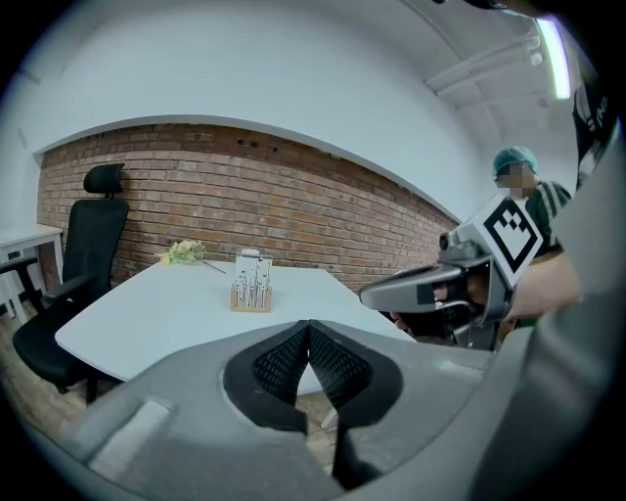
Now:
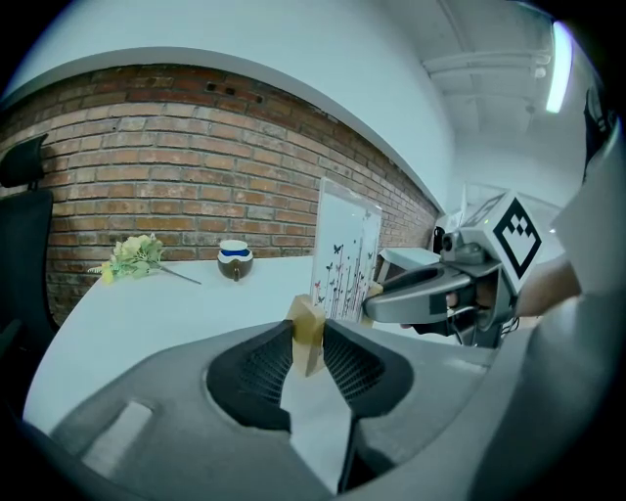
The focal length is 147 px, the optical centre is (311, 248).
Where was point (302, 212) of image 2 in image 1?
[311, 233]
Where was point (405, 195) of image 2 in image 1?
[421, 216]
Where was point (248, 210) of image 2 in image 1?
[268, 231]
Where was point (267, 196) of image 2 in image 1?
[282, 220]
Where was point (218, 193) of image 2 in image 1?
[247, 217]
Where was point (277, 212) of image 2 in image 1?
[290, 233]
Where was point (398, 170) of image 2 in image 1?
[409, 193]
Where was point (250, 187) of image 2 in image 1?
[270, 214]
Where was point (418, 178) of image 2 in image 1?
[431, 198]
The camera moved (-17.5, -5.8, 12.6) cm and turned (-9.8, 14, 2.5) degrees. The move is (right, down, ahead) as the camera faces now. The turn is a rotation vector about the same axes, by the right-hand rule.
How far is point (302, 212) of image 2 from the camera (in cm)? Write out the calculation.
Match in image 1: (311, 233)
Lens distortion: small
Without the rotation = (311, 233) rotated by (9.8, -14, -2.5) degrees = (272, 207)
Parallax in x = 272 - 302 = -30 px
Pixels from centre = 272 - 311 = -39 px
Depth = (focal length · move right - pixels from centre · move ahead) / parallax = (147 · (-17.5) - (-39) · 12.6) / (-30) = (-2572.5 - (-491.4)) / (-30) = -2081.1 / (-30) = 69.4 cm
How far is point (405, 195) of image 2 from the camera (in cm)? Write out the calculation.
Match in image 1: (421, 216)
Lens distortion: too large to triangulate
Depth by eye ≈ 122.4 cm
